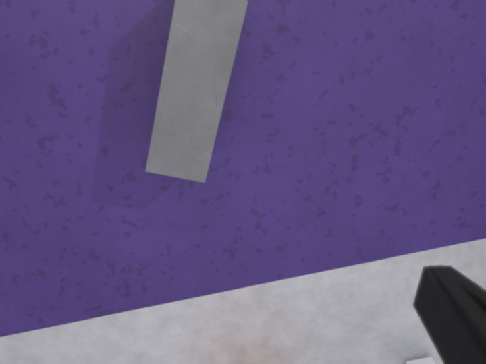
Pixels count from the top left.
**Question:** How distant is the block at pixel (194, 85) from the gripper fingertips?
**Answer:** 17.1 centimeters.

**Question:** I want to know the distance between the gripper fingertips and the spot at (310, 262).
**Answer:** 27.7 centimeters.

**Question:** How far in front of the tool tip does the spot at (25, 238) sit along the gripper's pointing direction, ignoring sideways offset?
**Answer:** 20.5 centimeters.

**Question:** sideways move needed to align with the spot at (25, 238)?
**Answer:** Left 13.8 centimeters.

**Question:** Tell me the sideways distance I'd have to cover to line up with the spot at (20, 183).
**Answer:** Left 13.2 centimeters.

